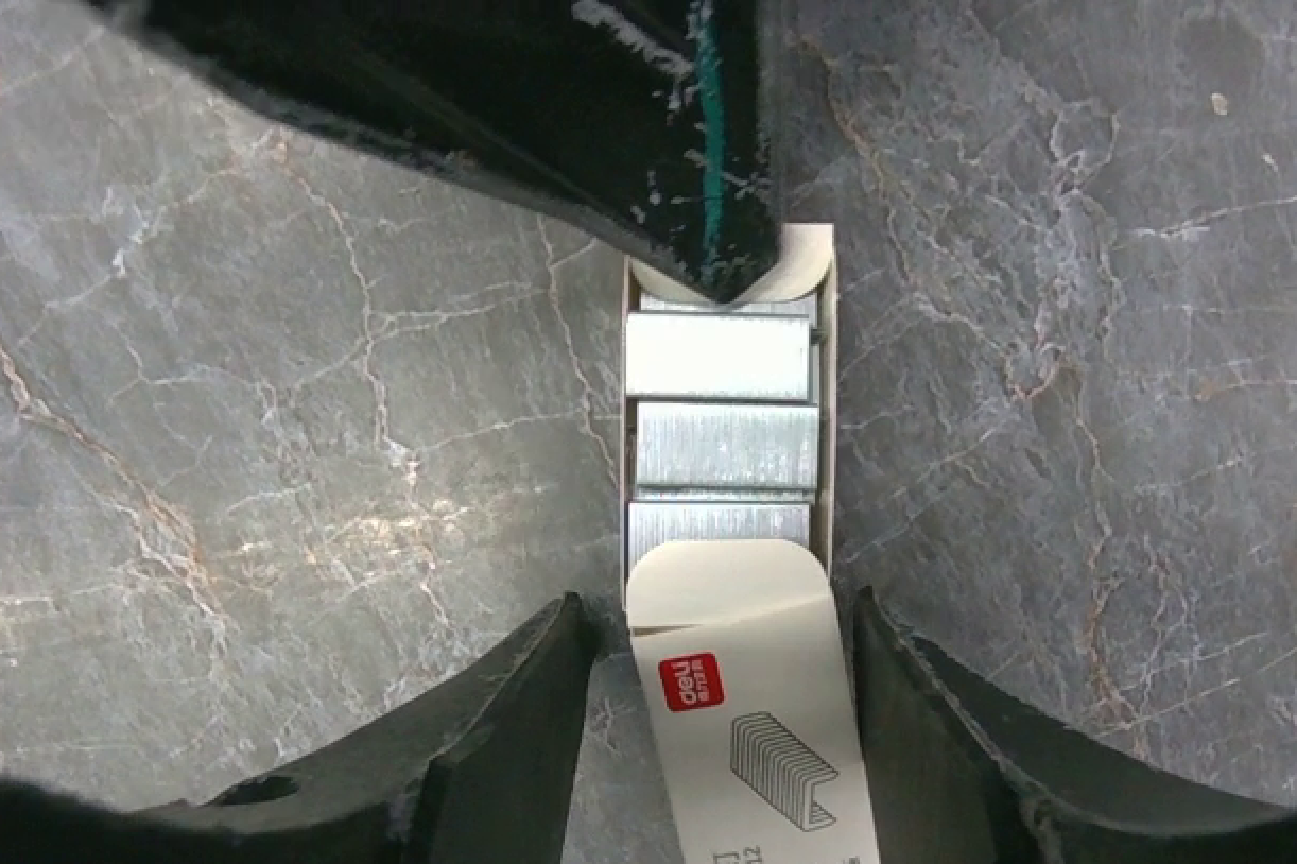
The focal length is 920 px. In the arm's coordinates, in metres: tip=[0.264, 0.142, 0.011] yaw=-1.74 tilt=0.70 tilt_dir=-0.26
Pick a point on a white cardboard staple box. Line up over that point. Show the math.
White cardboard staple box: pixel (729, 599)
Spot straight below the gripper: (718, 615)
Error right in the image ≈ 0.001 m
Error up in the image ≈ 0.008 m
Image right, in the arm's axes = (cos(yaw), sin(yaw)) = (cos(-1.74), sin(-1.74)) = (-0.168, -0.986)
Image up, in the arm's axes = (-sin(yaw), cos(yaw)) = (0.986, -0.168)
Move = error right * image right + error up * image up = 0.001 * (-0.168, -0.986) + 0.008 * (0.986, -0.168) = (0.008, -0.002) m
Goal = tip + move = (0.264, 0.142) + (0.008, -0.002) = (0.272, 0.140) m
Distance to move = sqrt(0.008^2 + (-0.002)^2) = 0.008 m
Lined up already (within 0.02 m)? 0.008 < 0.02, so yes
